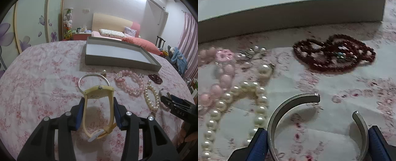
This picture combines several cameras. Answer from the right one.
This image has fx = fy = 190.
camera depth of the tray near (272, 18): 20.2 centimeters
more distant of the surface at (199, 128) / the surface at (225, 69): the surface at (225, 69)
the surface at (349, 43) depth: 17.5 centimeters
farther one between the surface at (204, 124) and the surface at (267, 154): the surface at (204, 124)
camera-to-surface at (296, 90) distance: 15.5 centimeters
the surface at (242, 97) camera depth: 16.0 centimeters
